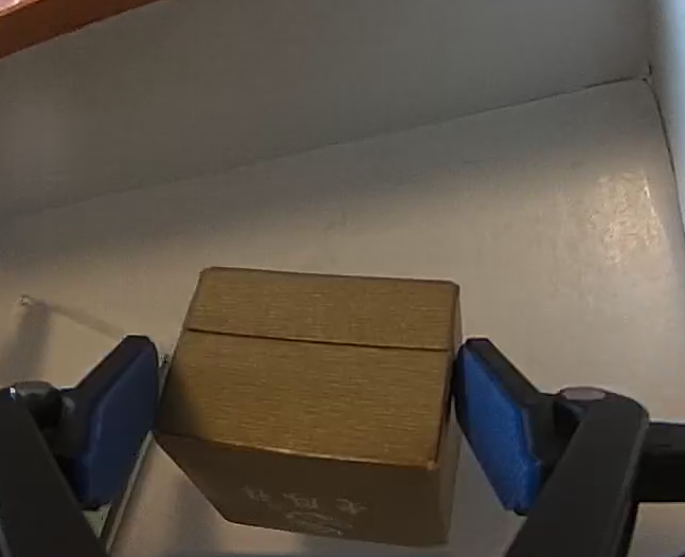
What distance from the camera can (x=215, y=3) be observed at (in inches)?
7.50

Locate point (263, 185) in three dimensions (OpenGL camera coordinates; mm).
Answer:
(-28, 32, -276)

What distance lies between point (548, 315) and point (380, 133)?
8.4cm

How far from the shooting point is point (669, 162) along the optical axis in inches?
8.79

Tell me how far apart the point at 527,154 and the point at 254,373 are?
138 mm

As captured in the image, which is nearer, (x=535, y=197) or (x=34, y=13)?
(x=34, y=13)

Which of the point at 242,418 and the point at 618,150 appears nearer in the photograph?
the point at 242,418

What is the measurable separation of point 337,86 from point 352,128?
0.086 feet

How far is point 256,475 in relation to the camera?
141 millimetres

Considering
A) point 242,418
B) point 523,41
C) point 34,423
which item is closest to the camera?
point 34,423

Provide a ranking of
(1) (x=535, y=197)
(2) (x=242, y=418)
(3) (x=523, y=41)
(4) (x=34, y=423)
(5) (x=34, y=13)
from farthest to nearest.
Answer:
(1) (x=535, y=197) → (3) (x=523, y=41) → (5) (x=34, y=13) → (2) (x=242, y=418) → (4) (x=34, y=423)

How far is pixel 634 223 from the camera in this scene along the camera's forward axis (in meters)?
0.23

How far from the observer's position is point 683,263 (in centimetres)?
21.6

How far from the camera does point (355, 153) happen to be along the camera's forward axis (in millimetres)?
266

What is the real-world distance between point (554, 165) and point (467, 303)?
50 millimetres

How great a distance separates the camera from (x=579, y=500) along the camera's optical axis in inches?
2.95

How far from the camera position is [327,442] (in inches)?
5.14

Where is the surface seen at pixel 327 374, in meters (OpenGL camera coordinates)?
(-0.003, -0.017, -0.138)

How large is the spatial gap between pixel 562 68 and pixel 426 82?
0.04 meters

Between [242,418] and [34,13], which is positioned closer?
[242,418]

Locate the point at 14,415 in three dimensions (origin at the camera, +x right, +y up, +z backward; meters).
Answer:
(-0.039, -0.018, -0.090)

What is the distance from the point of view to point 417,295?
0.14 m

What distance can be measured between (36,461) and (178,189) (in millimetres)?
216
